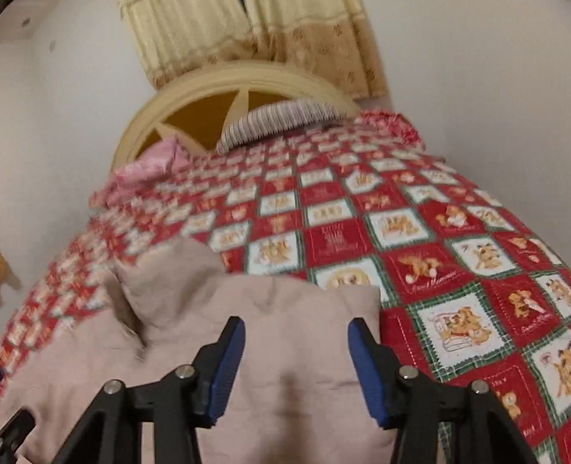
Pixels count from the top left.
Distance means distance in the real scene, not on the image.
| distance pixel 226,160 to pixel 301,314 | 96.7 cm. |
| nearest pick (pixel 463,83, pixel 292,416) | Pixel 292,416. |
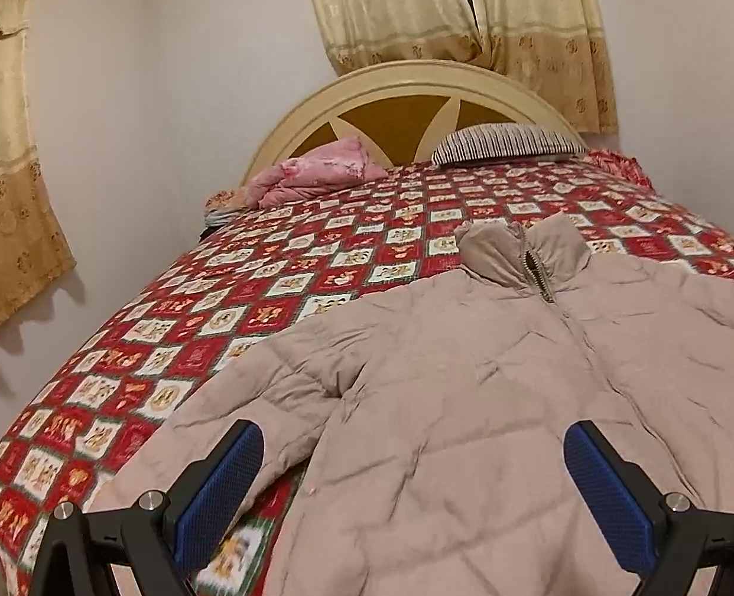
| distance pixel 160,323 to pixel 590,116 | 194.0 cm. |
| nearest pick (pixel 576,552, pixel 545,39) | Pixel 576,552. |
